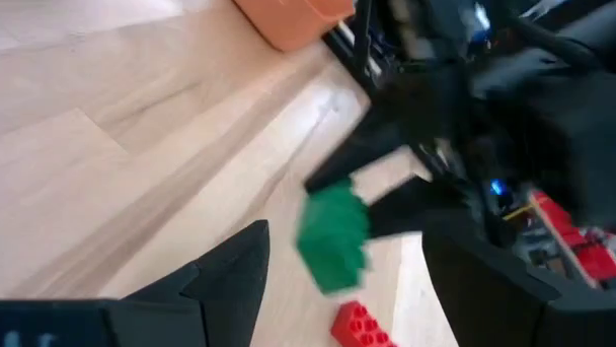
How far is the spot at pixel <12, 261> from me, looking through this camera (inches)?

about 6.2 in

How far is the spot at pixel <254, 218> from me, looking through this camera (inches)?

about 10.9 in

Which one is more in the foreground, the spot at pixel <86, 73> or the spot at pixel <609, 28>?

the spot at pixel <609, 28>

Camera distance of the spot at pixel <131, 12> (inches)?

about 11.7 in

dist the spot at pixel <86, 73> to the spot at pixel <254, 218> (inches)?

about 6.4 in

